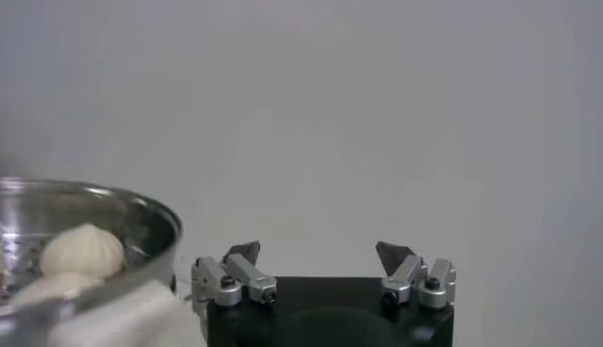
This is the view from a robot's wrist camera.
In the depth comparison of the round shiny steel steamer at pixel (86, 245) and point (497, 256), the closer one is the round shiny steel steamer at pixel (86, 245).
For point (501, 315) versus point (97, 259), the deeper object is point (501, 315).
The camera depth at point (195, 65) is 58.8 centimetres.
Between the round shiny steel steamer at pixel (86, 245) and point (481, 107), the distance is 50.4 centimetres.
